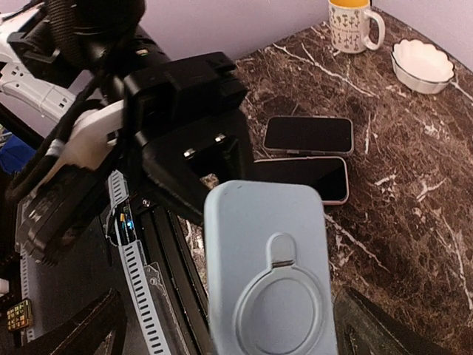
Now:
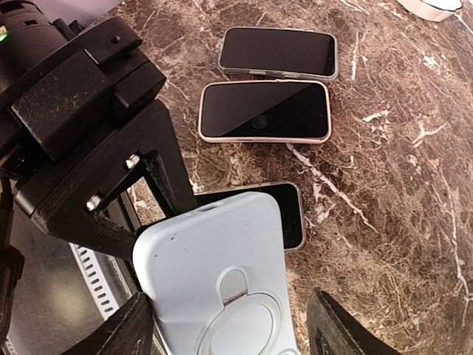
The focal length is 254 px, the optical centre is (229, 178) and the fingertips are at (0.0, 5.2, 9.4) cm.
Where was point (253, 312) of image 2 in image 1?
[297, 290]
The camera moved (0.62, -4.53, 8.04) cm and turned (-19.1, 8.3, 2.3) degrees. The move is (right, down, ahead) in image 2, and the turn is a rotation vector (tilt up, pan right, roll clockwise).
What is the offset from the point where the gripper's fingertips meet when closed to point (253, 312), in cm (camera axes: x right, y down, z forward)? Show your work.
Match in image 1: (297, 290)
Lens distortion: noticeable, but triangulation still works here
With the camera's turn undone = (297, 290) rotated by (19.1, -8.3, -2.3) degrees = (257, 195)
Disparity in y = 195 − 312 = -117 px
Pixels from centre = 195 − 178 = 17 px
Depth = (focal length × move down − pixels from centre × move ahead) / disparity = (254 × (-4.53) − 17 × 8.04) / (-117) = (-1150.62 − 136.68) / (-117) = -1287.3 / (-117) = 11.0 cm
Right of the camera ≈ 1.2 cm
Down from the camera ≈ 6.5 cm
Offset = (right, down, depth) − fingertips = (1.2, 6.5, 11.0) − (0.0, 5.2, 9.4) = (1.2, 1.3, 1.6) cm
Is that point where the fingertips would close? no
